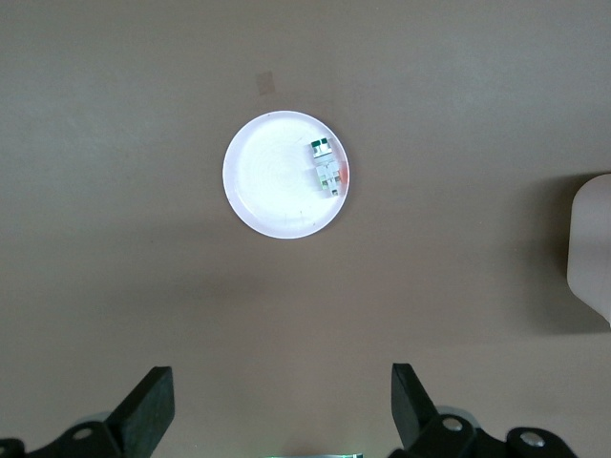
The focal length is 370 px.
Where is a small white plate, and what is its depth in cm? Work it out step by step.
Location: (274, 193)
Edge pixels: (285, 111), (285, 238)
Size in the image = 238 - 111 = 127 px
Physical size ≈ 18.6 cm
Distance from the camera = focal length × physical size / size in the image = 370 × 18.6 / 127 = 54.2 cm
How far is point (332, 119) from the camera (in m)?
0.532
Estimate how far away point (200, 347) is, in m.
0.622
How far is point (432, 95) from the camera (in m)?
0.520
